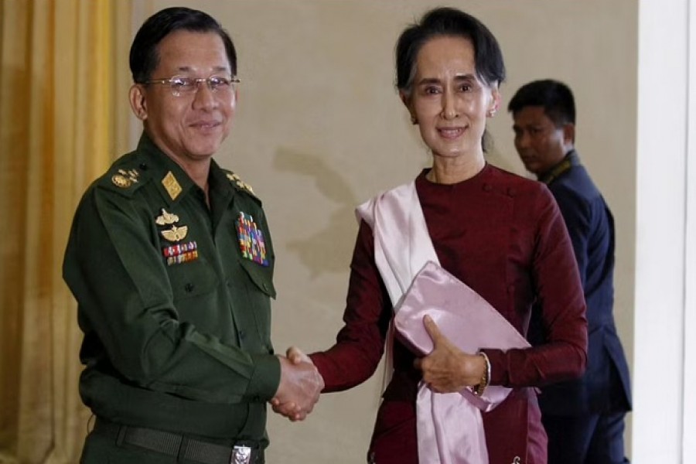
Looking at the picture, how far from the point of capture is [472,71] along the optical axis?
3752mm

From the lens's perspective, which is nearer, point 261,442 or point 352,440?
point 261,442

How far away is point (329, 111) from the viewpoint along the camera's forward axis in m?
5.68

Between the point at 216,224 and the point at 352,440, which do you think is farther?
the point at 352,440

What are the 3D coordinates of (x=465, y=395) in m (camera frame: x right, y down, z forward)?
(0.22, 0.31, 3.66)

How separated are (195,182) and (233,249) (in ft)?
0.50

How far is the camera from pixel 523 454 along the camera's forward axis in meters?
3.59

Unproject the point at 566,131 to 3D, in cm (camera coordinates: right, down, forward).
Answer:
(66, -30, 582)

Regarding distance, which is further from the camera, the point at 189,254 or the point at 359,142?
the point at 359,142

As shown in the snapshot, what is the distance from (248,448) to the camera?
3731 mm

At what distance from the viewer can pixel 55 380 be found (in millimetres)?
5874

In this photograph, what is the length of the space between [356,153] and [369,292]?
1.83m

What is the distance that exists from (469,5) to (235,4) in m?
0.71

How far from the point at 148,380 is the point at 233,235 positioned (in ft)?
1.62

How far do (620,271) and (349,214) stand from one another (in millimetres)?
841

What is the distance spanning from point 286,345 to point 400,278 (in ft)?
5.99

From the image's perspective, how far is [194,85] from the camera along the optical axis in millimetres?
3775

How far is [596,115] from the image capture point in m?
5.87

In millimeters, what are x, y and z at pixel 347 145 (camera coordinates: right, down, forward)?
(-1, -255, 5648)

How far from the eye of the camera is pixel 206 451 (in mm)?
3613

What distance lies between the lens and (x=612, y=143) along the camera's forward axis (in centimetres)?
584
